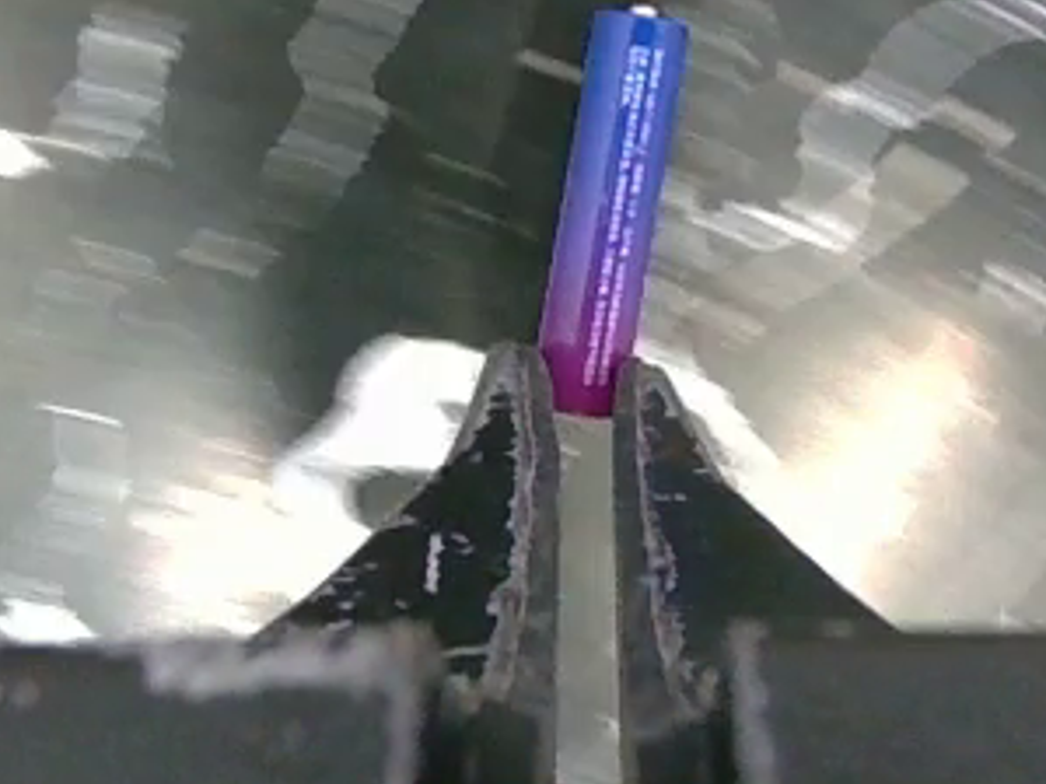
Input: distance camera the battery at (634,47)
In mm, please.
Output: 141
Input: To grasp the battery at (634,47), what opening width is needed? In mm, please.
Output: 10
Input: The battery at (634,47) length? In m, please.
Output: 0.043
